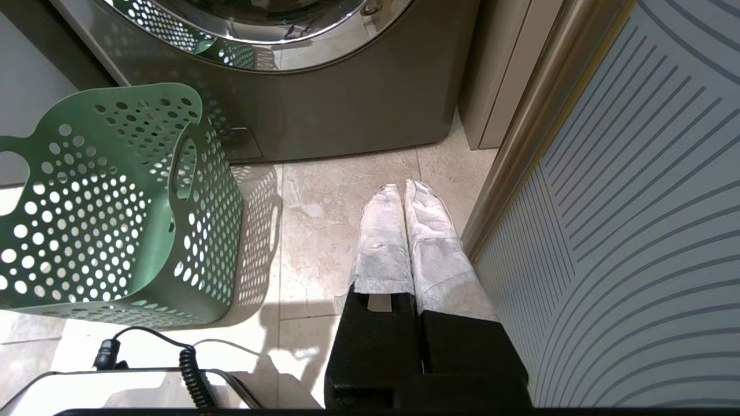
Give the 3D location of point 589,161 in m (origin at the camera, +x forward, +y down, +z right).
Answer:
(0.305, -0.038, 0.179)

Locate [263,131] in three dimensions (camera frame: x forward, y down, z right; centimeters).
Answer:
(81.1, -16.7, -23.7)

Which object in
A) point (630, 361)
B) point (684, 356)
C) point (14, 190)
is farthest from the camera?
point (14, 190)

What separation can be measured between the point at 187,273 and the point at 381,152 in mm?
536

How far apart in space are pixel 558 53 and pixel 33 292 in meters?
0.753

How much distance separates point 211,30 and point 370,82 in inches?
11.25

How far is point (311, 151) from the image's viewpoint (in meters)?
0.884

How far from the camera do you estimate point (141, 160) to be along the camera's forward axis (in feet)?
2.573

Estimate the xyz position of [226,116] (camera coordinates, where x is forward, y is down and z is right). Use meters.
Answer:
(0.770, -0.190, -0.304)

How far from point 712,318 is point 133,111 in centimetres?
82.8

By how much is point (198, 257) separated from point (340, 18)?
443 mm

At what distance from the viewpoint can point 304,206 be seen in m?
0.869

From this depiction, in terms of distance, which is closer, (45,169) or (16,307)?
(16,307)

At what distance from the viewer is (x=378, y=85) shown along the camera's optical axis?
0.726 meters

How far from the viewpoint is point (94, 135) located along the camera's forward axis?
0.693m

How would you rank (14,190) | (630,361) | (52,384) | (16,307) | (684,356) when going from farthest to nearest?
1. (14,190)
2. (52,384)
3. (16,307)
4. (630,361)
5. (684,356)

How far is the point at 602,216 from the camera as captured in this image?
0.295 meters

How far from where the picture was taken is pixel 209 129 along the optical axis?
637 mm

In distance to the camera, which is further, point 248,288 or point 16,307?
point 248,288

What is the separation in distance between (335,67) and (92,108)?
0.444 m

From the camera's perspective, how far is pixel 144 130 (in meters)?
0.721

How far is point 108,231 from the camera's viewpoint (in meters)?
0.727

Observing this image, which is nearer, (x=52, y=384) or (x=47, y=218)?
(x=47, y=218)
